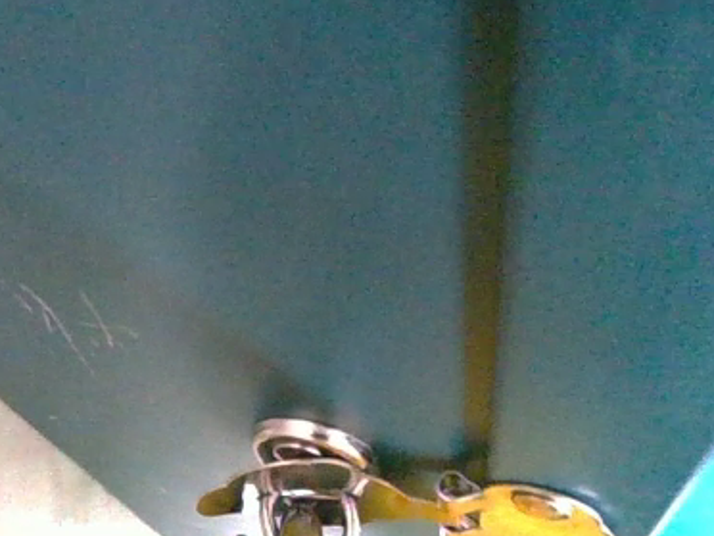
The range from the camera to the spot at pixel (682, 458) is 6.8cm.
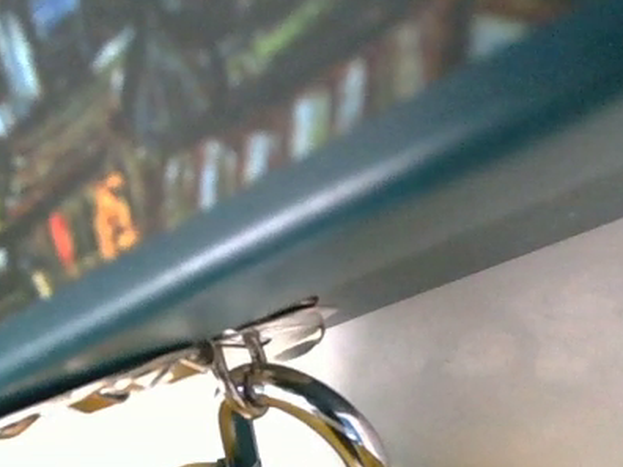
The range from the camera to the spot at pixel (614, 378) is 8.4cm.
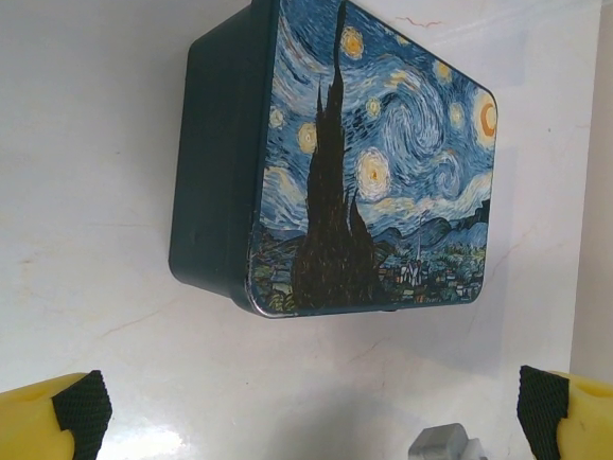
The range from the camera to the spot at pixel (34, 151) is 16.4cm.
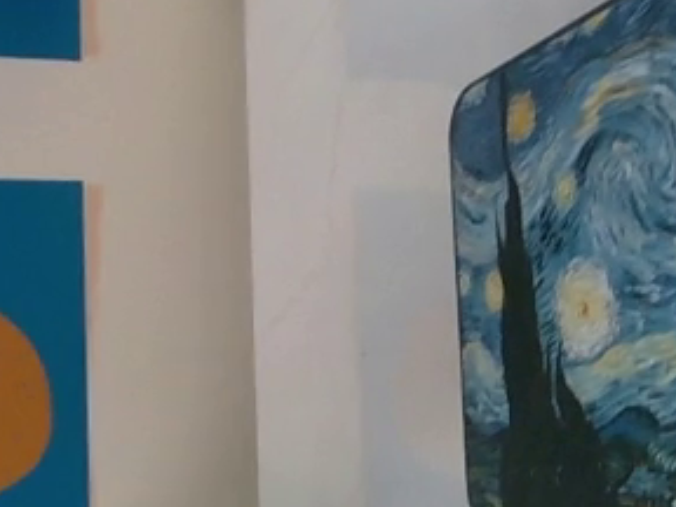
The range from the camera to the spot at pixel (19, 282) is 76.1cm.
